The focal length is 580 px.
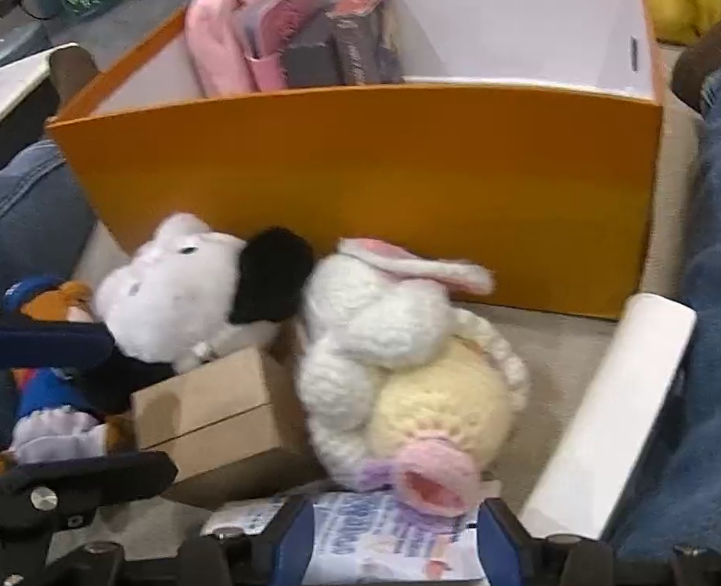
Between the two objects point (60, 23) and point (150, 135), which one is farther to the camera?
point (60, 23)

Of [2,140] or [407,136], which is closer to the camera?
[407,136]

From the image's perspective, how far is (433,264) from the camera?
0.652 ft

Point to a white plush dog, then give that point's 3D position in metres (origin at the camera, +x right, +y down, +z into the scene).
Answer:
(179, 290), at (-0.069, -0.002, 0.215)

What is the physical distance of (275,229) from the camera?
235mm

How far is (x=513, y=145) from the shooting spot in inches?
7.61

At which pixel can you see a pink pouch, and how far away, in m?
(219,39), 0.342 m

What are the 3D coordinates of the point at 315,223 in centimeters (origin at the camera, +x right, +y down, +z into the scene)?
(-2.0, -3.1, 26.0)

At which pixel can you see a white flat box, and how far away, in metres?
(618, 423), 0.164 metres

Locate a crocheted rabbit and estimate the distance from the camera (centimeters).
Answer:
(398, 377), 18.4 centimeters

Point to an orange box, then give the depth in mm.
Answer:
[374, 188], 232 mm

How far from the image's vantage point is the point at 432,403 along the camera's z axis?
176 millimetres

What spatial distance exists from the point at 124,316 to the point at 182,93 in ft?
0.646

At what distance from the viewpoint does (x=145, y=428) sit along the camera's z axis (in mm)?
200

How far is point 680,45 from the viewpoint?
1.351 ft

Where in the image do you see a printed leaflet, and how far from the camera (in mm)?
(383,540), 169 mm

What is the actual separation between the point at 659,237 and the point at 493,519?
0.728 ft

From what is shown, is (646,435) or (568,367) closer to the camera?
(646,435)

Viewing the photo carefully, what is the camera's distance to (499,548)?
98mm

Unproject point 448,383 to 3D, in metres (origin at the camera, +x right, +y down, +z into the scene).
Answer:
(0.027, 0.028, 0.179)

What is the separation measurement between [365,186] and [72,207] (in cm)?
25.6

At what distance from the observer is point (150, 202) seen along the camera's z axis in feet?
0.940

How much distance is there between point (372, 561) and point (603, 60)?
0.335 meters
